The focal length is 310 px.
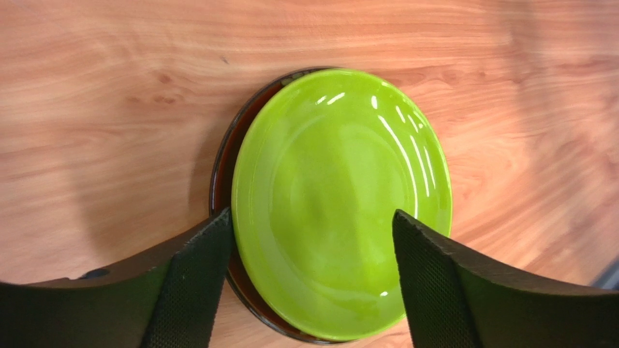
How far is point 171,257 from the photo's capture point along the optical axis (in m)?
0.086

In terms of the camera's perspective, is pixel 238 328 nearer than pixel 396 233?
No

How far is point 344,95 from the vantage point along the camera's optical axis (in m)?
0.183

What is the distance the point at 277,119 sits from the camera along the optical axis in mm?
161

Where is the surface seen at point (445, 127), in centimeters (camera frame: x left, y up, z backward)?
(-11.0, 4.2, -26.2)

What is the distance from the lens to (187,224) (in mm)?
159

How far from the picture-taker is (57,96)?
0.449 ft

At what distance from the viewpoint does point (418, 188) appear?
20.5 cm

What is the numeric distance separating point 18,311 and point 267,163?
0.122 meters

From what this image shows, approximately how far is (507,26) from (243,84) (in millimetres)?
298

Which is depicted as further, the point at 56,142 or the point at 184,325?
the point at 56,142

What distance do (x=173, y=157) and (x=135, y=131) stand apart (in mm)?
21

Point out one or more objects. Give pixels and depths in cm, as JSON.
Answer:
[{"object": "dark red round plate", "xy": [220, 181], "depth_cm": 15.4}]

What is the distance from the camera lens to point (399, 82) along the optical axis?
239 millimetres

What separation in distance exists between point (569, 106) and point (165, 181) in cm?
45.5

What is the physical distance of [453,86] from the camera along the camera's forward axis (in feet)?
0.891

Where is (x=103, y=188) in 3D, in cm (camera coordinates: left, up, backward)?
(9.6, -0.5, -14.2)

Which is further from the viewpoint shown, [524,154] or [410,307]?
[524,154]
